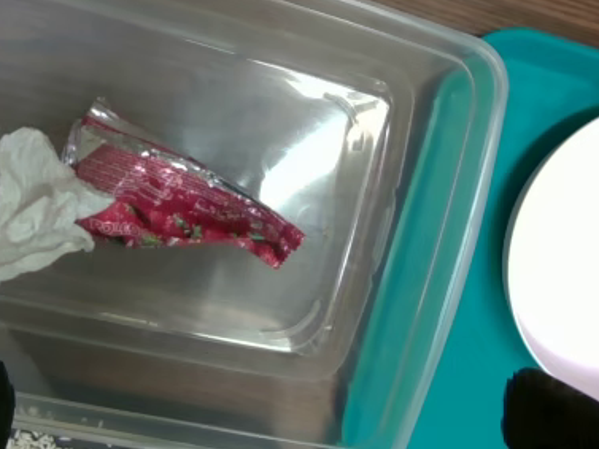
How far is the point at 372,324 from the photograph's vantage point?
317 mm

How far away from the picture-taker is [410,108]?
30.3cm

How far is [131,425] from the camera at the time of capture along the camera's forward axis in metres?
0.201

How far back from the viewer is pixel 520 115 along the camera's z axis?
0.317 meters

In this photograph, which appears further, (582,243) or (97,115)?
(582,243)

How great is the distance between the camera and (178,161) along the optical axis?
9.83 inches

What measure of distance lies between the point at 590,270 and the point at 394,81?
0.171 m

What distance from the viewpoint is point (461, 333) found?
0.332m

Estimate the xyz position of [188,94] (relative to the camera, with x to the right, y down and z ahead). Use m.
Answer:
(-0.062, -0.072, 0.280)

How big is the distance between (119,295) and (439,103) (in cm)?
21.2

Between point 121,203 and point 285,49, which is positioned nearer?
point 121,203

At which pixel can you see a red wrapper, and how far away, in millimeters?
[188,205], 256 millimeters

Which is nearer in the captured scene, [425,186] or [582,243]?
[425,186]

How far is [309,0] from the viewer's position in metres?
0.191

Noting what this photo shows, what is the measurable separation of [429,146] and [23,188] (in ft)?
0.705

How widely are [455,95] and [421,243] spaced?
99 millimetres

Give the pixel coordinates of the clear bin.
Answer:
(418, 318)

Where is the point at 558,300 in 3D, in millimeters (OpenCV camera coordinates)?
(159, 47, 331)

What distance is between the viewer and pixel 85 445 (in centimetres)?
29.5
